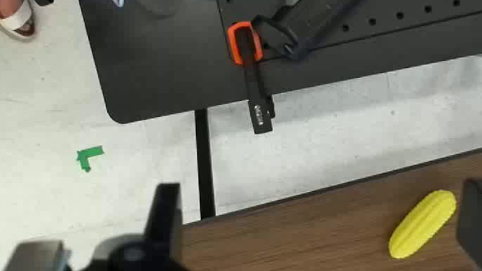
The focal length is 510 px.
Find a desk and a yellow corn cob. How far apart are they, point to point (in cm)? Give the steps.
Desk: pixel (319, 265), depth ≈ 61.7 cm
Yellow corn cob: pixel (423, 224), depth ≈ 58.7 cm
Difference in the image plane ≈ 12.6 cm
Depth difference = 61.7 − 58.7 = 3.0 cm
Total distance = √(difference in the image plane² + depth difference²) = √(12.6² + 3.0²) = 13.0 cm
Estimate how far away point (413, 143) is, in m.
1.342
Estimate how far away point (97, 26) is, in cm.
54.8
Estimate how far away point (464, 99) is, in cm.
130.4
